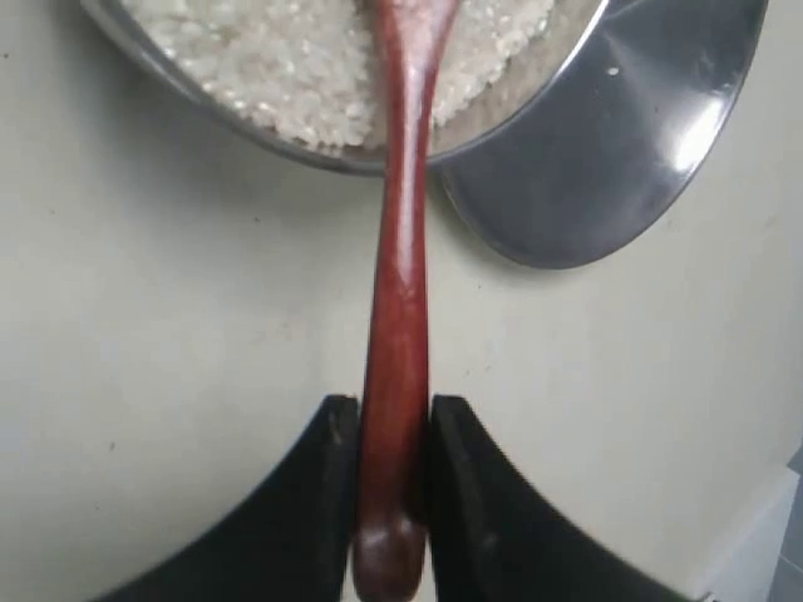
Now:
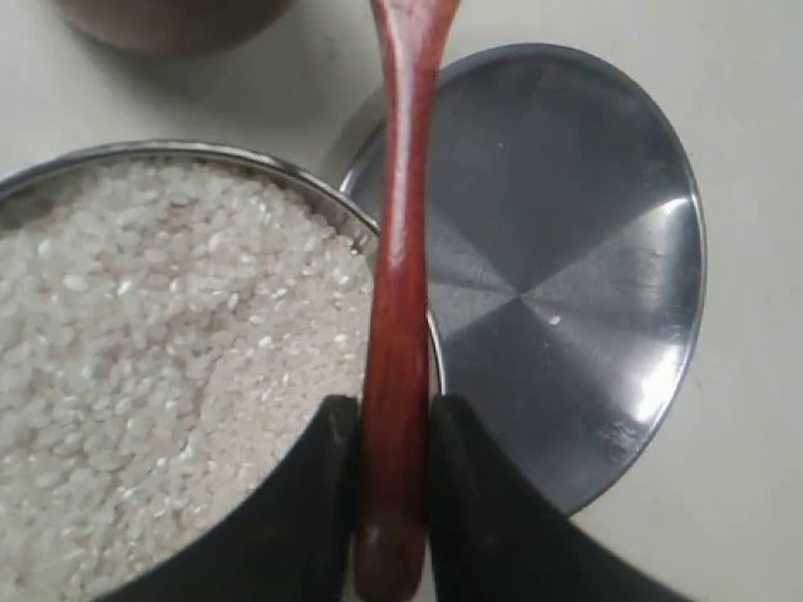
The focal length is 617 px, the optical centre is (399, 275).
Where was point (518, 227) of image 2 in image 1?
out of view
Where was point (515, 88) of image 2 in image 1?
out of view
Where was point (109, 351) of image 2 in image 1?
out of view
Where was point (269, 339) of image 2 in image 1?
out of view
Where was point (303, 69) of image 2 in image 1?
out of view
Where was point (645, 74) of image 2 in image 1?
out of view
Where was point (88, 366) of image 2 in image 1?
out of view
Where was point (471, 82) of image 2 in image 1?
out of view
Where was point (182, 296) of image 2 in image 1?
out of view
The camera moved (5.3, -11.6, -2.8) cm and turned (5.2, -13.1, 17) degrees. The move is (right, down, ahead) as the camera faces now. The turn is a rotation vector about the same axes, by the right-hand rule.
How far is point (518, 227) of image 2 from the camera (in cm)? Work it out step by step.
In image 1: out of view, so can't triangulate
Estimated depth ≈ 25.8 cm
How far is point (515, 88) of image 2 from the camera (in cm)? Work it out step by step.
In image 1: out of view, so can't triangulate
Estimated depth ≈ 24.0 cm
